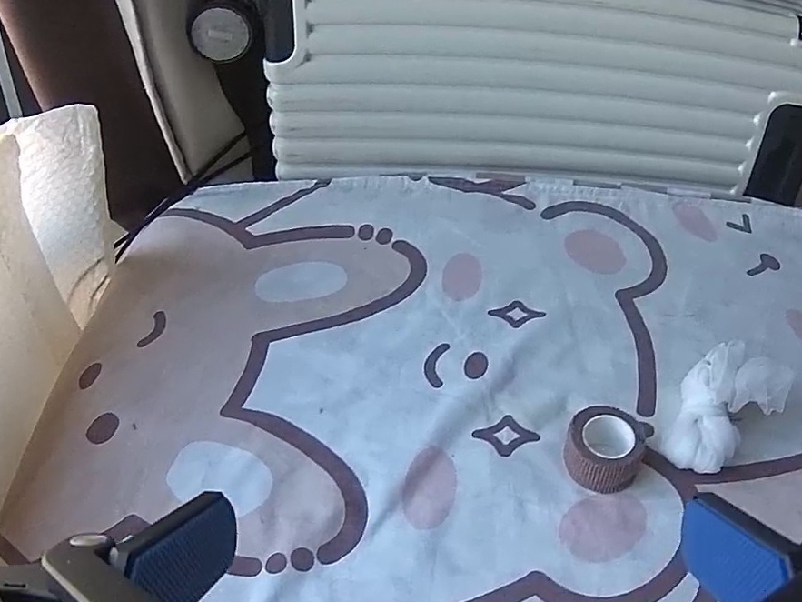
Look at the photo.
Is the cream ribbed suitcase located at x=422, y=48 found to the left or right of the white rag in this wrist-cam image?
left

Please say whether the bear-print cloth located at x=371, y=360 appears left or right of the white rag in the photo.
left

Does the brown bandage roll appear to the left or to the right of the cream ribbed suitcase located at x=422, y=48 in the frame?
right

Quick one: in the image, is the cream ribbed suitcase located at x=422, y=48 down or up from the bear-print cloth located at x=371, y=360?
up

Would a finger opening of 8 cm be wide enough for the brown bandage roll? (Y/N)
Y.

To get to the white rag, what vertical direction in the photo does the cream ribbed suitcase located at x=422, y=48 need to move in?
down

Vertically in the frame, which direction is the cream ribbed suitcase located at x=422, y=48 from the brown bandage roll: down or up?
up

